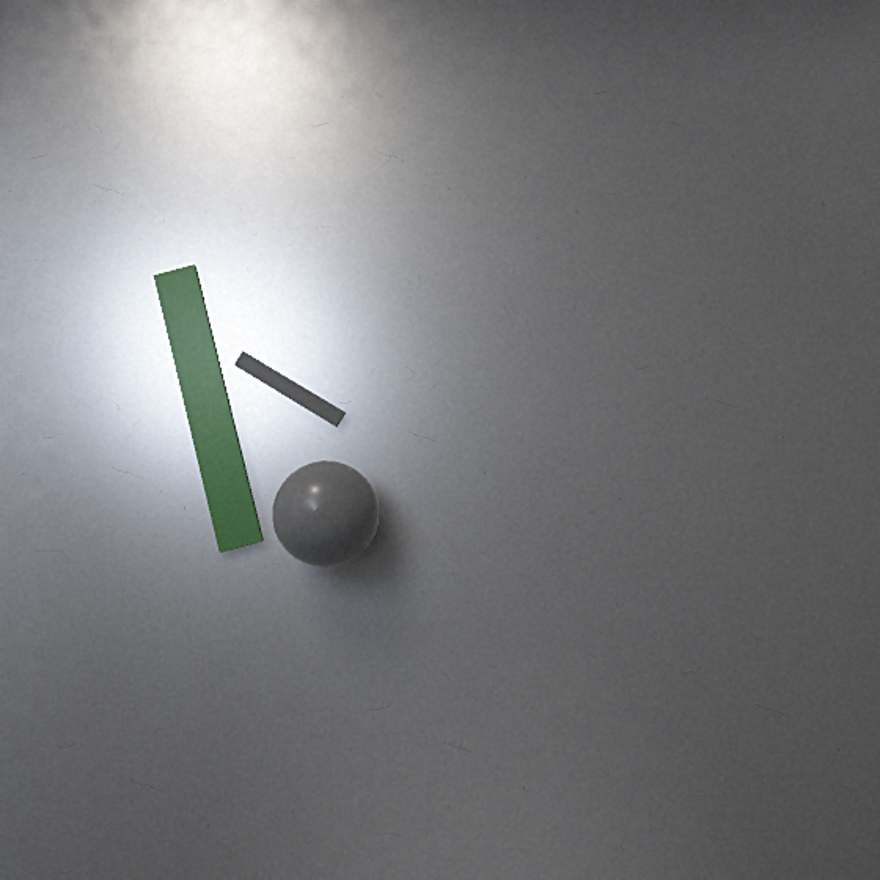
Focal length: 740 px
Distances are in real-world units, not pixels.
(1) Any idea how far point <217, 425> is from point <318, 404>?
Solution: 59 millimetres
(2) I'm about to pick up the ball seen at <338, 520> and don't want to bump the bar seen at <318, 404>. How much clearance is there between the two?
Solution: 29 millimetres
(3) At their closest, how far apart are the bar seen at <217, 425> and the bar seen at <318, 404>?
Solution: 8 millimetres
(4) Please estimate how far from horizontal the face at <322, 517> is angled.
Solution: 8 deg
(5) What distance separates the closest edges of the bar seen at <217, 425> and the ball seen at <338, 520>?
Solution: 21 millimetres
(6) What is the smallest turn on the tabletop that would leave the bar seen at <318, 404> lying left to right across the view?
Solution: 31 deg
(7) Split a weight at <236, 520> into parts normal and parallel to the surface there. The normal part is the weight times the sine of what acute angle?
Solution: 90 deg
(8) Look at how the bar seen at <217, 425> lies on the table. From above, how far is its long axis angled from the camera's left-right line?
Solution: 74 deg
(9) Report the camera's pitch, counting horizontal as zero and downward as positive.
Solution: 83 deg
